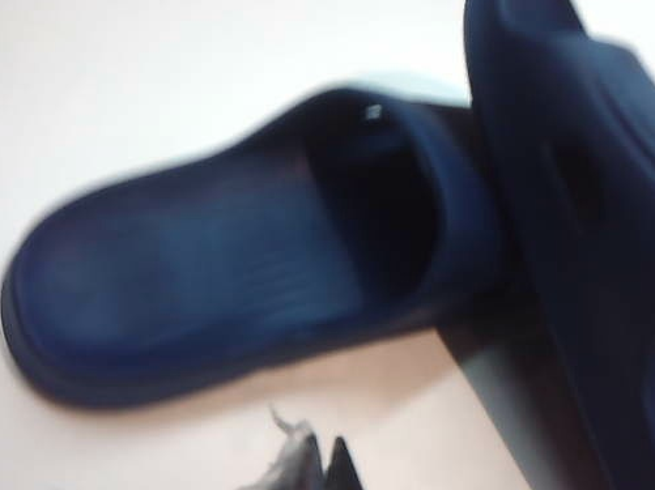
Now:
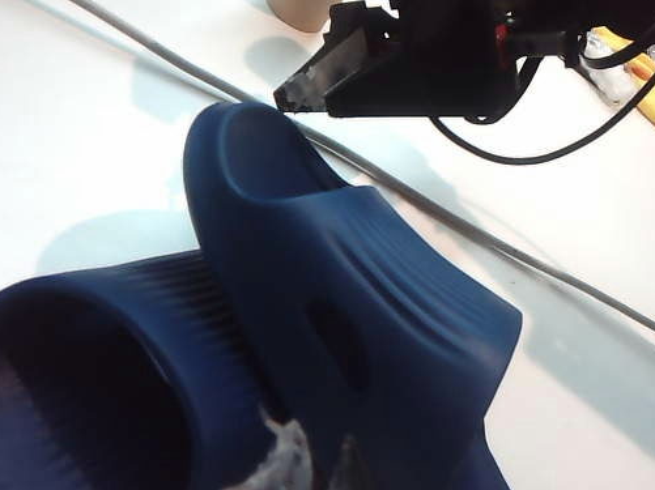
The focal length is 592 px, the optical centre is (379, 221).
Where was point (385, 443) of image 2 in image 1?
[606, 276]
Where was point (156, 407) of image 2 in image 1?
[405, 221]
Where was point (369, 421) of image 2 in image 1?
[594, 253]
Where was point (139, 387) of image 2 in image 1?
[394, 203]
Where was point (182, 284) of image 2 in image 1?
[444, 114]
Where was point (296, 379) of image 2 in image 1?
[531, 206]
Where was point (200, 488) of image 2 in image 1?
[440, 265]
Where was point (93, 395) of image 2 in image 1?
[361, 198]
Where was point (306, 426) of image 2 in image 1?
[533, 251]
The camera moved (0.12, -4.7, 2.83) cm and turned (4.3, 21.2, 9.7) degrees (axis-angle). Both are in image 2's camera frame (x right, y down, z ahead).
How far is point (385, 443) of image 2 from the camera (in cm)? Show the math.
In image 1: (606, 276)
Lens distortion: small
Without the rotation = (606, 276) rotated by (-4.3, -21.2, -9.7) degrees = (388, 297)
Parallax in y = 297 − 443 = -146 px
Pixels from centre = 297 − 221 = 76 px
Depth = (focal length × move down − pixels from centre × move ahead) / parallax = (592 × (-4.7) − 76 × 2.83) / (-146) = (-2782.4 − 215.08) / (-146) = -2997.48 / (-146) = 20.5 cm
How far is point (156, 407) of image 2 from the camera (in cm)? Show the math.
In image 1: (405, 221)
Lens distortion: small
Without the rotation = (405, 221) rotated by (-4.3, -21.2, -9.7) degrees = (183, 282)
Parallax in y = 282 − 407 = -125 px
Pixels from centre = 282 − 221 = 61 px
Depth = (focal length × move down − pixels from centre × move ahead) / parallax = (592 × (-4.7) − 61 × 2.83) / (-125) = (-2782.4 − 172.63) / (-125) = -2955.03 / (-125) = 23.6 cm
